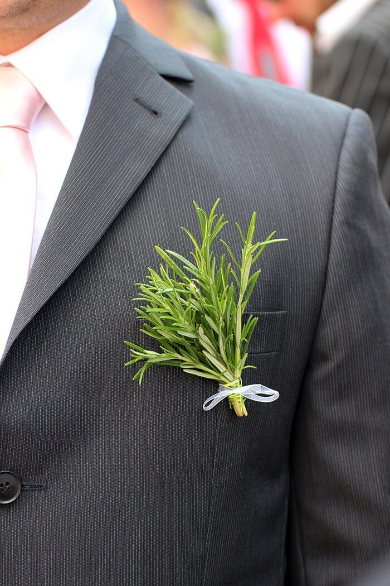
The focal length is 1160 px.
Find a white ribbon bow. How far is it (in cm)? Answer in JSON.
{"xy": [243, 391], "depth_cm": 80.4}
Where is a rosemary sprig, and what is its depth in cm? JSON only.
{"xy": [202, 306], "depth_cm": 77.6}
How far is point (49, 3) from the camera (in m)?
0.841
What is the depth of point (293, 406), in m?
0.869
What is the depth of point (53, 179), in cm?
83.2
